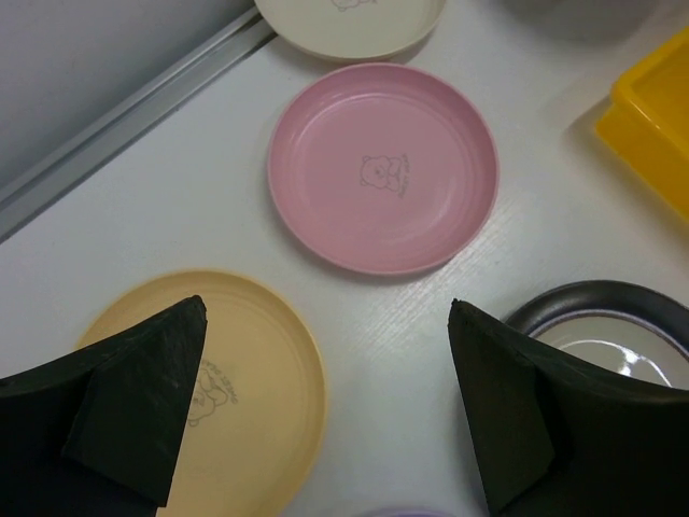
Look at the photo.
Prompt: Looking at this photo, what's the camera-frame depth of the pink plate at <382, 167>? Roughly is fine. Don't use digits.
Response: Fifteen inches

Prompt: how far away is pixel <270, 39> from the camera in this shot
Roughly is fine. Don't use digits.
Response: Seventeen inches

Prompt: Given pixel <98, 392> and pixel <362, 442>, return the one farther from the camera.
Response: Pixel <362, 442>

